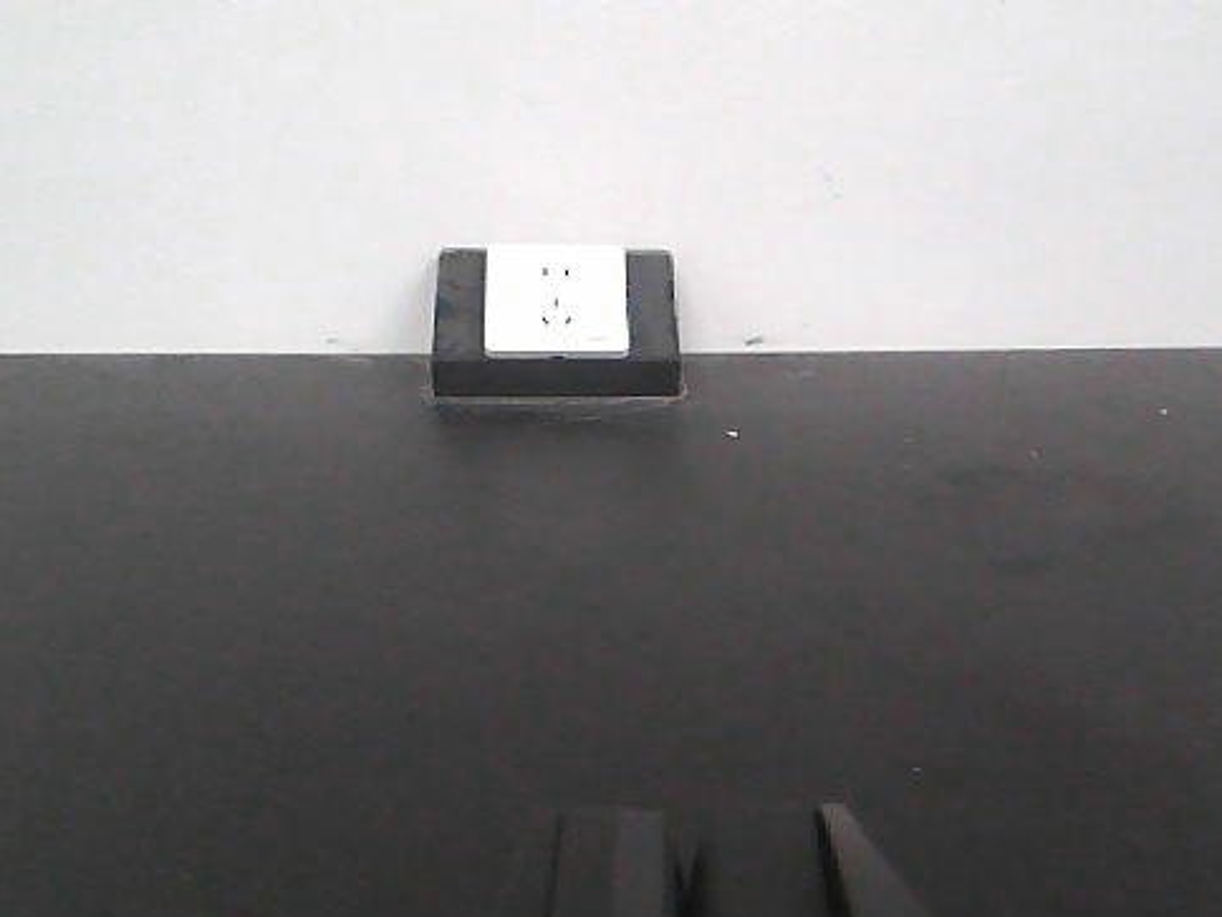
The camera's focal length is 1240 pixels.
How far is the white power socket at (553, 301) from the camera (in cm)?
73.9
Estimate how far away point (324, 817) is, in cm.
38.5
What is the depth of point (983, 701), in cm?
45.4
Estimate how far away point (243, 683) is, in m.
0.452
